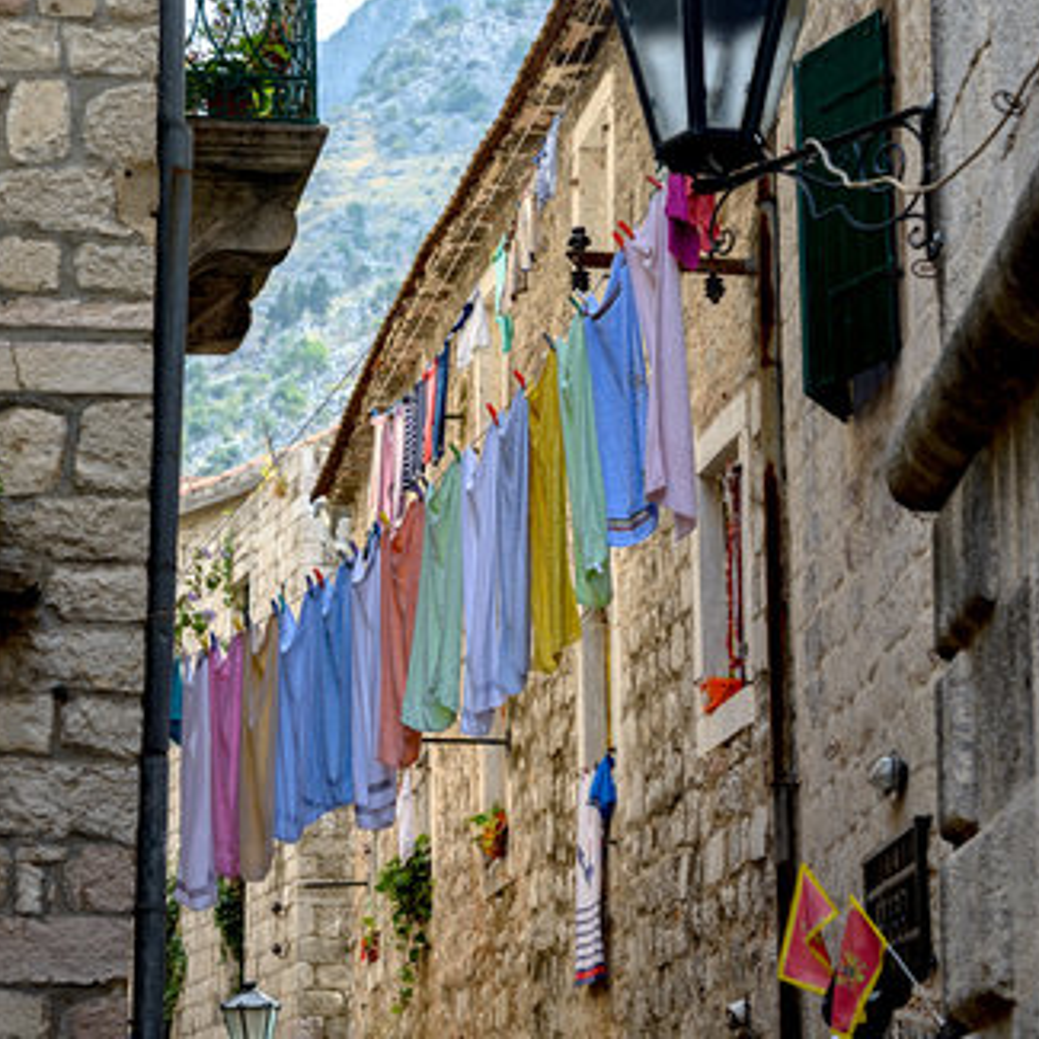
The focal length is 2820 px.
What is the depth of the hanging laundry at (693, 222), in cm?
1089.1
